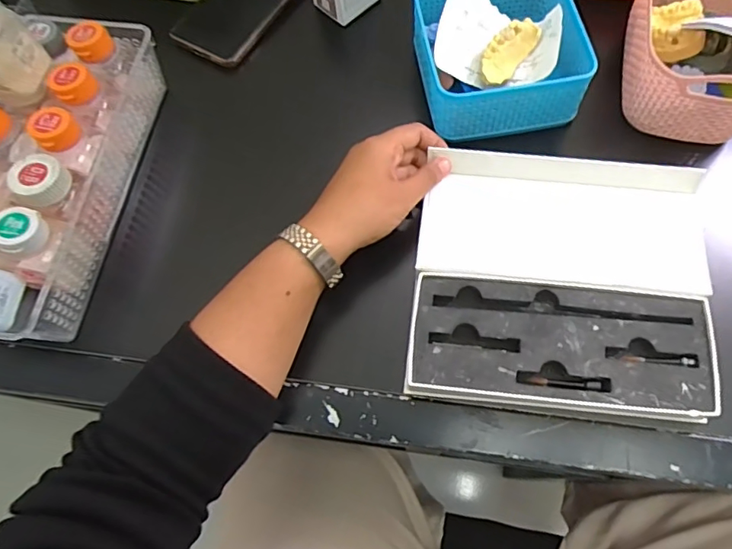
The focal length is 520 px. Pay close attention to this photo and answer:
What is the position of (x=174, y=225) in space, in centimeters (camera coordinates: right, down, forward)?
(-17.2, -4.6, 48.8)

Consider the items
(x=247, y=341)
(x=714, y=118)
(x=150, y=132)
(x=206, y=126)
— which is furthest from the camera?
(x=206, y=126)

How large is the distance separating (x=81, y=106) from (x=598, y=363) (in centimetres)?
42.6

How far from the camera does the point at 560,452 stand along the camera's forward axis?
34.9cm

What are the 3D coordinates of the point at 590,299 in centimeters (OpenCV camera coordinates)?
(16.6, 1.8, 36.5)

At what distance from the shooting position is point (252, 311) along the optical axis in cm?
33.7

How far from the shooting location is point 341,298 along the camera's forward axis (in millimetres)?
421

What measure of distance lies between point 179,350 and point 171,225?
17.3 cm

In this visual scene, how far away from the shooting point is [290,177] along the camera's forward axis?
629 mm

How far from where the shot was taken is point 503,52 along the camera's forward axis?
0.417m

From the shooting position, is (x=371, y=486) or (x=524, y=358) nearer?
(x=524, y=358)

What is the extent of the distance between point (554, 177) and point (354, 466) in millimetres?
328

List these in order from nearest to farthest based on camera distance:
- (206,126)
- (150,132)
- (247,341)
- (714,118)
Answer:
(247,341) → (714,118) → (150,132) → (206,126)

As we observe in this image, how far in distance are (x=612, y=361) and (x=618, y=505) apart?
0.921ft

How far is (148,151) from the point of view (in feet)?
1.554

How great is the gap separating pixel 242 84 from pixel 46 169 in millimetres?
214

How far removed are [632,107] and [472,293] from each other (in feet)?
0.729

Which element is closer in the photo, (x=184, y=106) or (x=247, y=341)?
(x=247, y=341)

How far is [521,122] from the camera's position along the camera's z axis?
1.399 feet

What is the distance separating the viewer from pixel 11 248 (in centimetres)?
36.3

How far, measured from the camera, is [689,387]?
0.337m

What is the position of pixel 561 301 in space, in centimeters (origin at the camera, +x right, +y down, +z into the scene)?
(14.5, 1.9, 36.8)

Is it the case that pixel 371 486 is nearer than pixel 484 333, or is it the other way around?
pixel 484 333
